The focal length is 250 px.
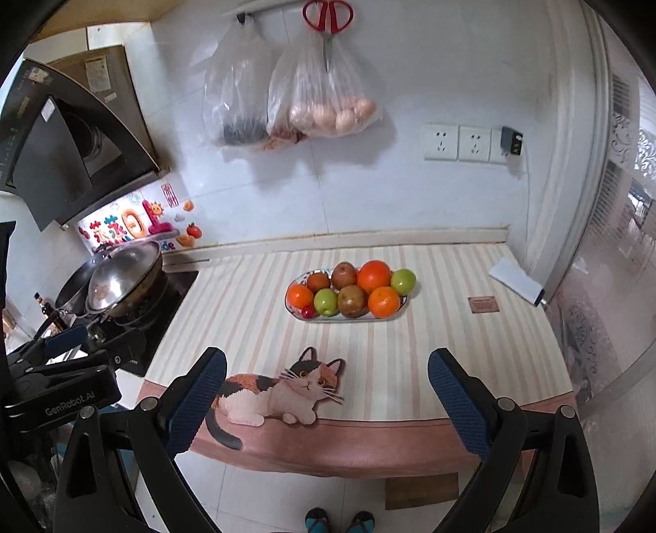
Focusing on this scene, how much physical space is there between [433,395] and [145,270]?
74.8 cm

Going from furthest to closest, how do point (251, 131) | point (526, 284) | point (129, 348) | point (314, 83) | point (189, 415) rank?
point (526, 284), point (251, 131), point (314, 83), point (129, 348), point (189, 415)

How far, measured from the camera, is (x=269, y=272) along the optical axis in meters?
0.72

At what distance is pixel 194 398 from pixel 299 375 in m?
0.42

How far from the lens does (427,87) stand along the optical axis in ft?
1.33

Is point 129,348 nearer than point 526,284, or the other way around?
point 129,348

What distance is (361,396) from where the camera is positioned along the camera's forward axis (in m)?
0.42

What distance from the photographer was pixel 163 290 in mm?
663

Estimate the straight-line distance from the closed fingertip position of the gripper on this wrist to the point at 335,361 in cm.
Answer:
37.8

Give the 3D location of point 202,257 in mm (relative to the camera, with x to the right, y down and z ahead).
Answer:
(-439, -76, 828)

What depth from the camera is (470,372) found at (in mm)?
405

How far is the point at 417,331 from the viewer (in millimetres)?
499

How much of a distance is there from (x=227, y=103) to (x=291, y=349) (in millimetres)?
518

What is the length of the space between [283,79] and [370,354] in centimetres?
56.4

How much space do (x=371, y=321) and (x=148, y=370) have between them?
0.58 m

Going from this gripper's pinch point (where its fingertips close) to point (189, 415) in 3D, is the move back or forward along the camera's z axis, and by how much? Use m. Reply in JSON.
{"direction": "back", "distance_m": 0.054}

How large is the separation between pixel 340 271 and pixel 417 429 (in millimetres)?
367

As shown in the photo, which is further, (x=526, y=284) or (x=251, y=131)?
(x=526, y=284)

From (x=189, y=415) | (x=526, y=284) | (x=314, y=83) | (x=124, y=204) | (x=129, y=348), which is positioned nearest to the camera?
(x=189, y=415)

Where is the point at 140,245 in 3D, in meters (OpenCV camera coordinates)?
(-0.592, -0.105, 0.648)

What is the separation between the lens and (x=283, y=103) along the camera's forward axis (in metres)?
0.40

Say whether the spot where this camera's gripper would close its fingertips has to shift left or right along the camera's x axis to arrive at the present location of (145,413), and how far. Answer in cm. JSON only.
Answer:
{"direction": "left", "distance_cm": 6.3}

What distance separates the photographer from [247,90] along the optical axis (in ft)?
1.21

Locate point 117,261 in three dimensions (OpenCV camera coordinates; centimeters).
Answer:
(-61.3, -5.0, 56.3)

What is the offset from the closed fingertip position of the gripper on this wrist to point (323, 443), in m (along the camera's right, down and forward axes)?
(-0.005, 0.242, 0.238)

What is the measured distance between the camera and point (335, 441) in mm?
366
